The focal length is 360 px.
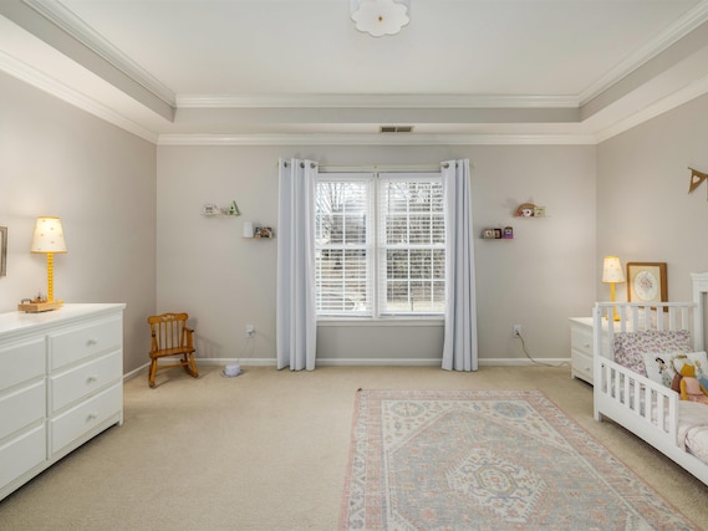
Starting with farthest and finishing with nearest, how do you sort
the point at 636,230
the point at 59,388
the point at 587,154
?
the point at 587,154, the point at 636,230, the point at 59,388

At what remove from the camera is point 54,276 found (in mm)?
2871

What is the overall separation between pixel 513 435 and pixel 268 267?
9.42 feet

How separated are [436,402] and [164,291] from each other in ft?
10.3

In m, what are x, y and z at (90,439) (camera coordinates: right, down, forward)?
(-1.77, 1.17, 2.50)

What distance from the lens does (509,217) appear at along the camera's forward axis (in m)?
3.93

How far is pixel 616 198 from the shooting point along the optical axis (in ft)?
11.7

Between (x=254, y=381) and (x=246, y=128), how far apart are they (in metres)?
2.58

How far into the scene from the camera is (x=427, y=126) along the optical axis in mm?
3608

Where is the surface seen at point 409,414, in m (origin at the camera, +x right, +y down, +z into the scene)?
(0.44, 1.16, 2.78)

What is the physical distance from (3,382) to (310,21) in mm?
2706

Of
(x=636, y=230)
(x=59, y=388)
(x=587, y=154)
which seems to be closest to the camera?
(x=59, y=388)

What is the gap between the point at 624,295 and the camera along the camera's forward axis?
3.50 m

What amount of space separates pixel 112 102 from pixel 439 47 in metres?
2.78

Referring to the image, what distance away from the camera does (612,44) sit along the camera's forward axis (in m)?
2.54

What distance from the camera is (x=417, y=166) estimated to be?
12.9 ft

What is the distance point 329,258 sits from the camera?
13.4ft

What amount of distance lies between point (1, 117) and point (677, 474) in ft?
15.4

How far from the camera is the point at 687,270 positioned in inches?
109

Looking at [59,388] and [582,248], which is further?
[582,248]

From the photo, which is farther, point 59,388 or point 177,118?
point 177,118

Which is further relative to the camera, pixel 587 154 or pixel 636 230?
pixel 587 154

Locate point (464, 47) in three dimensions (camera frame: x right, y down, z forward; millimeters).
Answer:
(832, -1627, 2640)
